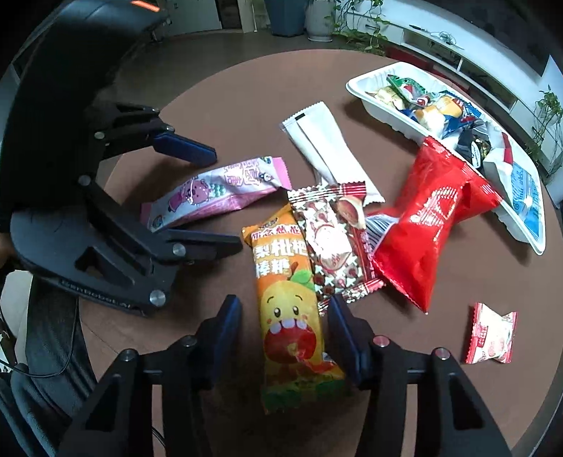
In this picture, how far from the camera is point [254, 400] (cm)? A rough figure will do.
10cm.
Taking depth into account, what's the distance between the orange packet @ [289, 303] and the patterned packet @ [332, 243] (cm)? A rough figure will do.
4cm.
Using depth, how far is point [392, 81] from point [254, 400] (cm)? A rough figure will do.
34cm.
Range to the patterned packet @ [332, 243] (cm)? A rough figure will do.
12cm.
